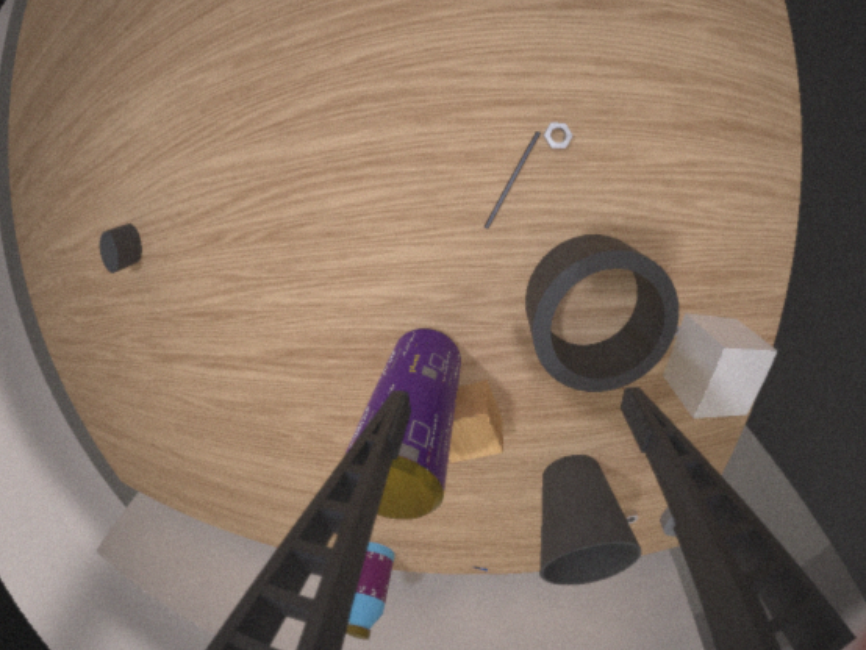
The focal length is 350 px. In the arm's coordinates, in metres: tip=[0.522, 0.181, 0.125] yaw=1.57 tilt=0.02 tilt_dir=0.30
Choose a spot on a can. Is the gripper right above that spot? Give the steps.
Can: pixel (429, 425)
Going straight down, the gripper lands at: (502, 268)
Error right in the picture ≈ -0.040 m
Error up in the picture ≈ -0.051 m
Picture right, in the arm's axes = (cos(yaw), sin(yaw)) = (cos(1.57), sin(1.57)) = (0.001, 1.000)
Picture up, in the arm's axes = (-sin(yaw), cos(yaw)) = (-1.000, 0.001)
Move = error right * picture right + error up * picture up = -0.040 * (0.001, 1.000) + (-0.051) * (-1.000, 0.001) = (0.051, -0.040) m
Goal = tip + move = (0.522, 0.181) + (0.051, -0.040) = (0.573, 0.141) m
Distance to move = sqrt(0.051^2 + (-0.040)^2) = 0.065 m
Lined up (within 0.02 m)? 0.065 >= 0.02, so no
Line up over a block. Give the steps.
Block: pixel (475, 424)
Going straight down, the gripper lands at: (502, 268)
Error right in the picture ≈ -0.020 m
Error up in the picture ≈ -0.102 m
Picture right, in the arm's axes = (cos(yaw), sin(yaw)) = (cos(1.57), sin(1.57)) = (0.001, 1.000)
Picture up, in the arm's axes = (-sin(yaw), cos(yaw)) = (-1.000, 0.001)
Move = error right * picture right + error up * picture up = -0.020 * (0.001, 1.000) + (-0.102) * (-1.000, 0.001) = (0.102, -0.020) m
Goal = tip + move = (0.522, 0.181) + (0.102, -0.020) = (0.624, 0.161) m
Distance to move = sqrt(0.102^2 + (-0.020)^2) = 0.104 m
Lined up to begin with (within 0.02 m)? 0.104 >= 0.02, so no
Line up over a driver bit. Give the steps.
Driver bit: pixel (511, 180)
Going straight down, the gripper lands at: (502, 268)
Error right in the picture ≈ 0.006 m
Error up in the picture ≈ 0.061 m
Picture right, in the arm's axes = (cos(yaw), sin(yaw)) = (cos(1.57), sin(1.57)) = (0.001, 1.000)
Picture up, in the arm's axes = (-sin(yaw), cos(yaw)) = (-1.000, 0.001)
Move = error right * picture right + error up * picture up = 0.006 * (0.001, 1.000) + 0.061 * (-1.000, 0.001) = (-0.061, 0.006) m
Goal = tip + move = (0.522, 0.181) + (-0.061, 0.006) = (0.461, 0.187) m
Distance to move = sqrt((-0.061)^2 + 0.006^2) = 0.061 m
Lined up to begin with (within 0.02 m)? 0.061 >= 0.02, so no
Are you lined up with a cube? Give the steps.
Cube: pixel (718, 366)
Going straight down, the gripper lands at: (502, 268)
Error right in the picture ≈ 0.149 m
Error up in the picture ≈ -0.052 m
Picture right, in the arm's axes = (cos(yaw), sin(yaw)) = (cos(1.57), sin(1.57)) = (0.001, 1.000)
Picture up, in the arm's axes = (-sin(yaw), cos(yaw)) = (-1.000, 0.001)
Move = error right * picture right + error up * picture up = 0.149 * (0.001, 1.000) + (-0.052) * (-1.000, 0.001) = (0.052, 0.149) m
Goal = tip + move = (0.522, 0.181) + (0.052, 0.149) = (0.574, 0.330) m
Distance to move = sqrt(0.052^2 + 0.149^2) = 0.158 m
Lined up (within 0.02 m)? 0.158 >= 0.02, so no
